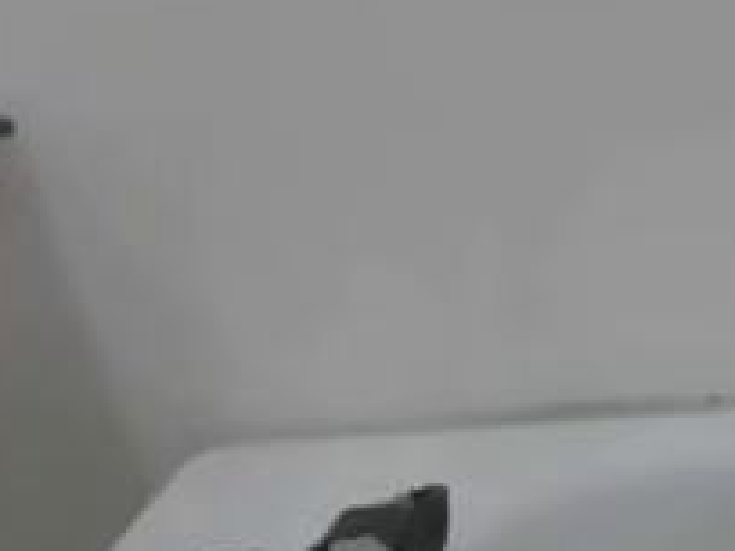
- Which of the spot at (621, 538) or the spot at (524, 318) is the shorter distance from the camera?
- The spot at (621, 538).
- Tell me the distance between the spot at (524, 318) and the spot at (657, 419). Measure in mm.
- Roughly 103 mm.
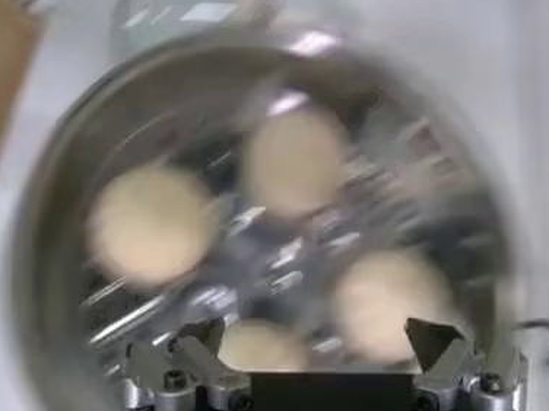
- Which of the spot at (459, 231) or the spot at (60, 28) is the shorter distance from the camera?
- The spot at (459, 231).
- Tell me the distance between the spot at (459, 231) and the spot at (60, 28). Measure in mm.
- Roughly 482 mm.
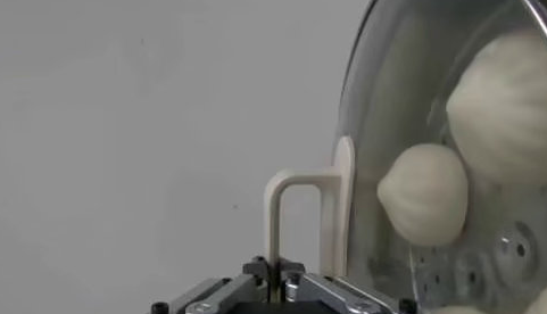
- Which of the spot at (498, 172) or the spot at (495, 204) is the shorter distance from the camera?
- The spot at (498, 172).
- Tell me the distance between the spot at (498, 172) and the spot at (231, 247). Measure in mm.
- Roughly 411 mm.
